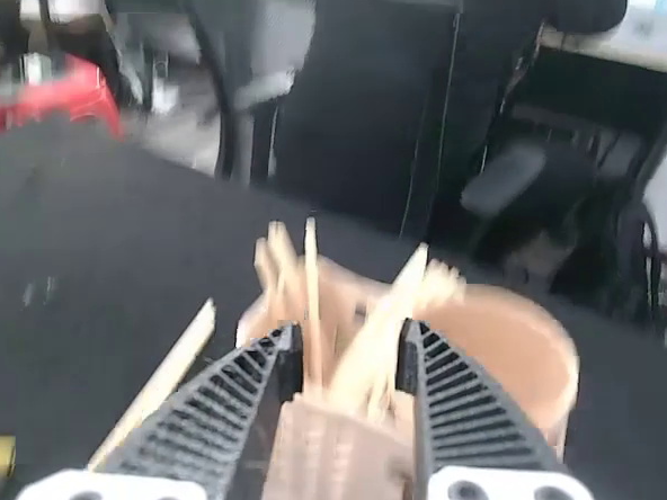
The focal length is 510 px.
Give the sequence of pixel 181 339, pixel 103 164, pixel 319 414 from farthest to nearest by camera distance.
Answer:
pixel 103 164 > pixel 181 339 > pixel 319 414

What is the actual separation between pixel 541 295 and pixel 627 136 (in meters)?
0.783

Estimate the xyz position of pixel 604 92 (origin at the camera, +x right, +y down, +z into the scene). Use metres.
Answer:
(0.552, -0.321, 1.042)

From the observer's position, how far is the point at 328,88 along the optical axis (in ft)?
2.310

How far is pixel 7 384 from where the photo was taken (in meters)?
0.378

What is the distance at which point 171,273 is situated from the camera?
47.0 cm

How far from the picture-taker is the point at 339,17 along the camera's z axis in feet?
2.088

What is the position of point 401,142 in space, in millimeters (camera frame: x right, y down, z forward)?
(95, -150, 710)

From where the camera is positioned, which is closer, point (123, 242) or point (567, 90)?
point (123, 242)

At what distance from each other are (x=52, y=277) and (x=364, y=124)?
437 mm

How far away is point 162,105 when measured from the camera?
1880 mm

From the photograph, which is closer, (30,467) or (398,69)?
(30,467)

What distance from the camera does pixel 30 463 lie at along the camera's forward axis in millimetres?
335

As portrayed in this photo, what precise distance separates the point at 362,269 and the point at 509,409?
389 millimetres

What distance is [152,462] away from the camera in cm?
8.3

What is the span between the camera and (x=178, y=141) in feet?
5.641

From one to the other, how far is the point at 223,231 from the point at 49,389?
0.208 metres
